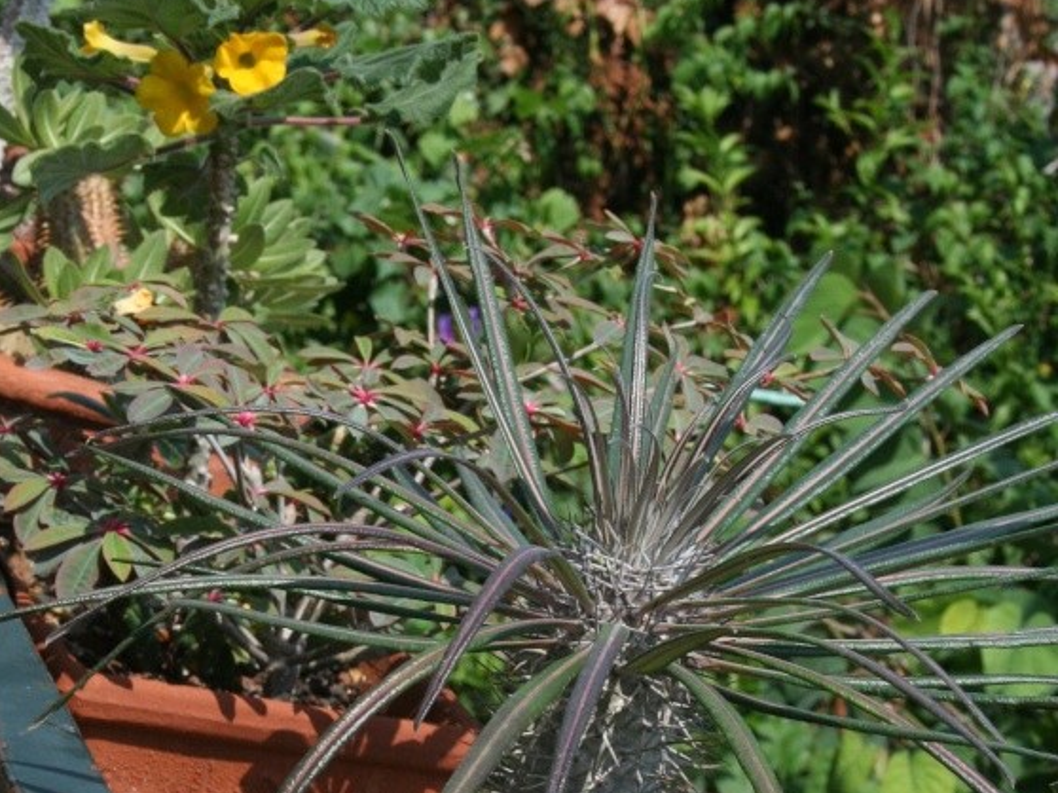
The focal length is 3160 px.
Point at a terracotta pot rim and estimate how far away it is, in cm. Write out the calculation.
Position in the image: (251, 718)
Endpoints: (57, 683), (471, 744)
Size in pixels = sqrt((471 - 57)^2 + (744 - 683)^2) = 418 px
True size ≈ 19.7 cm
Distance from the camera = focal length * true size / size in pixels = 3160 * 19.7 / 418 = 148.9 cm
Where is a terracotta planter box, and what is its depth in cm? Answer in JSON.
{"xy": [237, 776], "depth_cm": 151.2}
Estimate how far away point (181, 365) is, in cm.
151.0
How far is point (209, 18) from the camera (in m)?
1.571
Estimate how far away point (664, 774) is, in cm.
129.1
